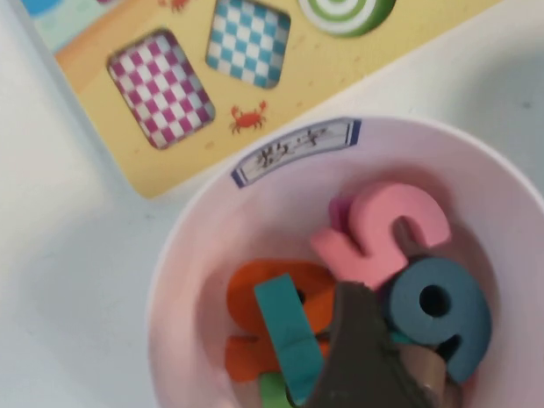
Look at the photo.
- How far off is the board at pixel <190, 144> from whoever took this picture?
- 18.0 centimeters
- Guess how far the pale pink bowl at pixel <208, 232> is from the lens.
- 16.7 centimeters
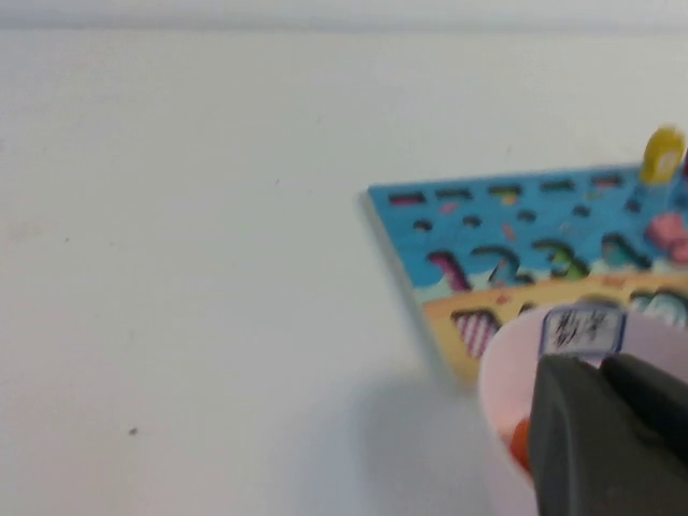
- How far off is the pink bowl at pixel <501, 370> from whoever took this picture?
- 27.0 centimeters
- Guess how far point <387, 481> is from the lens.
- 26.1 centimeters
